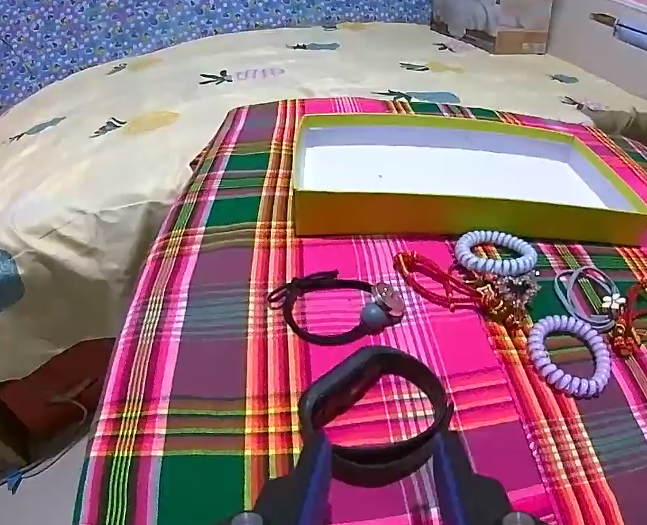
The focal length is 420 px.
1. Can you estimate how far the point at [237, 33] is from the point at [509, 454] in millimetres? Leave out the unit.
1449
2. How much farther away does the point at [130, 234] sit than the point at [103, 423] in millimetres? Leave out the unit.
320
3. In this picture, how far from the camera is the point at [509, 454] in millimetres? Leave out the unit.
152
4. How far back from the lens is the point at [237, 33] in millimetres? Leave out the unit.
1245
